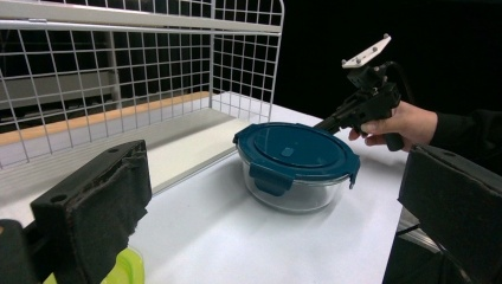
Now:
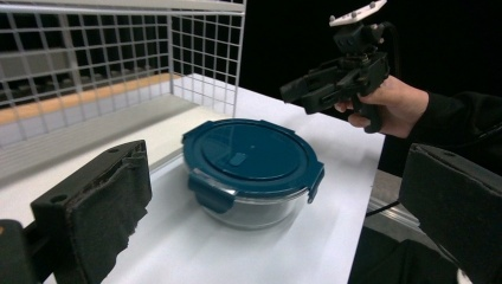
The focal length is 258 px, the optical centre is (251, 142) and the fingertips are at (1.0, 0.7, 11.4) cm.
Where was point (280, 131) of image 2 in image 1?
[317, 132]
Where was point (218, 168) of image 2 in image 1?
[272, 158]
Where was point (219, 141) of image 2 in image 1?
[268, 139]
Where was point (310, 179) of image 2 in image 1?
[350, 167]
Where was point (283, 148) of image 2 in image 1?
[323, 144]
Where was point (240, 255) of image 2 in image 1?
[289, 235]
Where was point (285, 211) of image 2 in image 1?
[328, 197]
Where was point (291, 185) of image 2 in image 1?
[335, 171]
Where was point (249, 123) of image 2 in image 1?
[289, 126]
